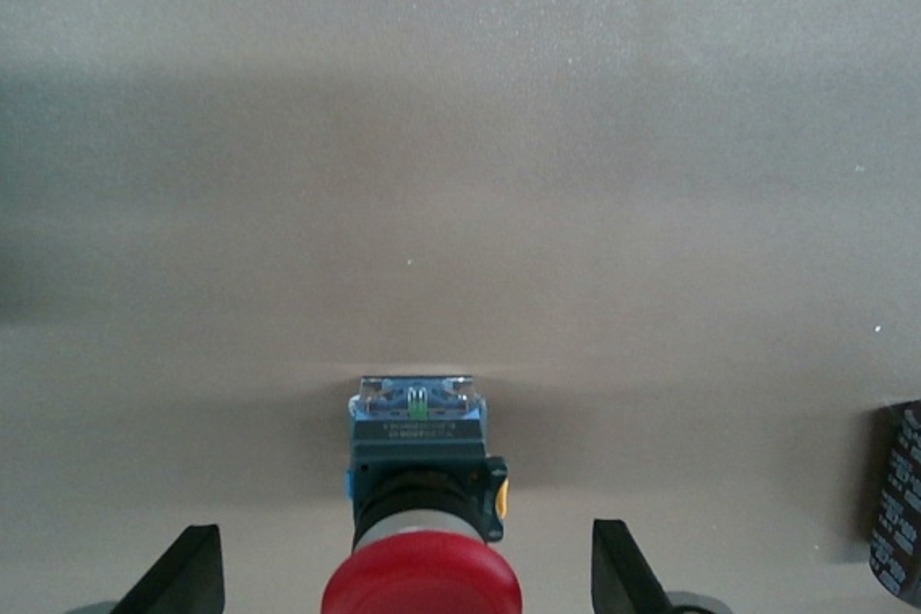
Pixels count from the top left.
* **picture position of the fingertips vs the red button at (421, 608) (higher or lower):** Higher.
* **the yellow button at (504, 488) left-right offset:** 2.3 centimeters to the right.
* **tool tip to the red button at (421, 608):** 5.3 centimeters.
